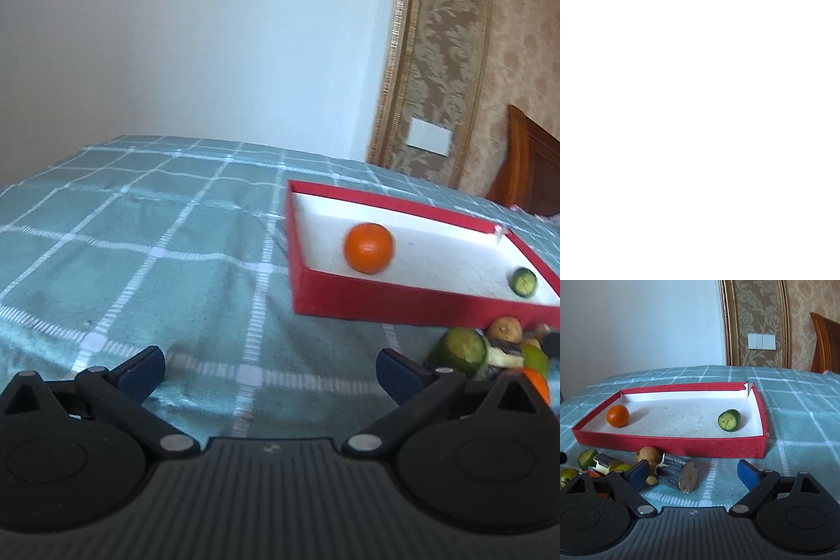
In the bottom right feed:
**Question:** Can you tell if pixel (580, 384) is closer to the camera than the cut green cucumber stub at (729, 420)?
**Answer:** No

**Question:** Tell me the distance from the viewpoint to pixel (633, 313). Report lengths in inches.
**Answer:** 28.5 inches

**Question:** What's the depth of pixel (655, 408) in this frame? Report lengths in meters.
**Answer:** 0.325 meters

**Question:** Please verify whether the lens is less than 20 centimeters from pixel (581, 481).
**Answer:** Yes

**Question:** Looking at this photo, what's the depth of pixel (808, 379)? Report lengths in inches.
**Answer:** 17.9 inches

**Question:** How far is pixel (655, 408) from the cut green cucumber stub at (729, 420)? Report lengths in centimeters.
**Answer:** 16.6 centimeters

